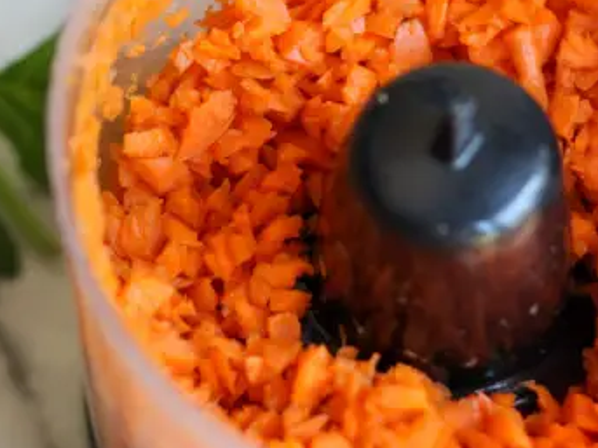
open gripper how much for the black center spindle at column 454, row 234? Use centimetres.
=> 3.8cm
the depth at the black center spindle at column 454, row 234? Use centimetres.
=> 33.5cm
